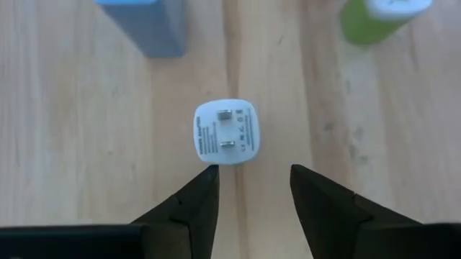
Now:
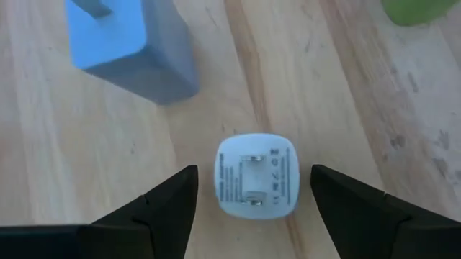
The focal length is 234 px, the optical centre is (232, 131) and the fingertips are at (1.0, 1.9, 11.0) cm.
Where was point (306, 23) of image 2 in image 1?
[283, 22]
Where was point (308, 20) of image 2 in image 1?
[285, 20]
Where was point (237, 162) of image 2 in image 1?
[211, 123]
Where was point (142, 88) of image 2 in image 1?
[140, 36]
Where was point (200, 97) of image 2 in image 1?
[185, 60]
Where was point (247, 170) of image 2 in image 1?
[219, 127]
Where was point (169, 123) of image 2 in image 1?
[152, 76]
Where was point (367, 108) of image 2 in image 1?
[314, 99]
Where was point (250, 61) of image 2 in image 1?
[232, 40]
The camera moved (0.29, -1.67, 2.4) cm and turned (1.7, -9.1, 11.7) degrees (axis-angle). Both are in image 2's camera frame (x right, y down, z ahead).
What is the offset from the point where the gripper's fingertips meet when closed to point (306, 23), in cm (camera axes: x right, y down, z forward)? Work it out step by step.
Same point in image 1: (283, 22)
Lens distortion: small
Without the rotation = (283, 22) rotated by (-1.7, 9.1, -11.7) degrees = (299, 14)
Disparity in y = 14 - 23 = -9 px, too small to triangulate
Depth ≈ 11.9 cm
Right of the camera = (x - centre x) * depth / focal length = (306 - 232) * 11.9 / 234 = 3.8 cm
Down from the camera = (y - centre y) * depth / focal length = (23 - 131) * 11.9 / 234 = -5.5 cm
Offset = (right, down, depth) - fingertips = (3.8, -5.5, 11.9) - (1.0, 1.9, 11.0) = (2.8, -7.4, 0.9) cm
Between the fingers? no
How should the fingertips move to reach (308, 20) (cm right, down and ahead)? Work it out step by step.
Same point in image 1: (285, 20)
Lens distortion: small
Without the rotation = (285, 20) rotated by (-1.7, 9.1, -11.7) degrees = (300, 11)
Disparity in y = 11 - 20 = -9 px, too small to triangulate
Depth ≈ 11.9 cm
Right of the camera = (x - centre x) * depth / focal length = (308 - 232) * 11.9 / 234 = 3.9 cm
Down from the camera = (y - centre y) * depth / focal length = (20 - 131) * 11.9 / 234 = -5.6 cm
Offset = (right, down, depth) - fingertips = (3.9, -5.6, 11.9) - (1.0, 1.9, 11.0) = (2.9, -7.5, 0.9) cm
Between the fingers? no
